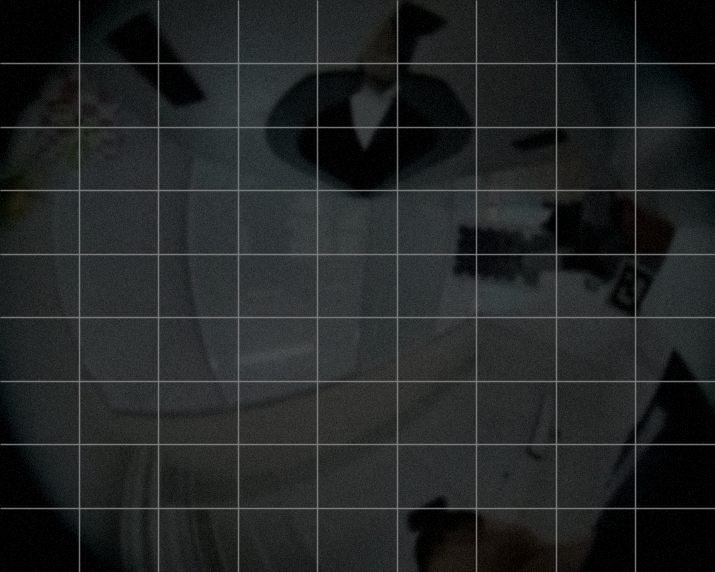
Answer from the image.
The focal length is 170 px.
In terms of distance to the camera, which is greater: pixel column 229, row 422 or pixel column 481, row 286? Pixel column 481, row 286.
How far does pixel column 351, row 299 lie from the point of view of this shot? 1.18 meters.
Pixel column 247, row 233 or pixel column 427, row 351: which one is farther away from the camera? Pixel column 427, row 351.
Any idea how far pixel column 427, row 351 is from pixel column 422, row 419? 0.98 meters.
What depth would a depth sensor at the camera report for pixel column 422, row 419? 1.83 meters.
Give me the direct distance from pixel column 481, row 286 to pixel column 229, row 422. 3.59 meters.
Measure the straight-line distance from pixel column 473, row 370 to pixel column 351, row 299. 3.00 meters.
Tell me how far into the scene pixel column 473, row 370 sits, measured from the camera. 2.58 meters.
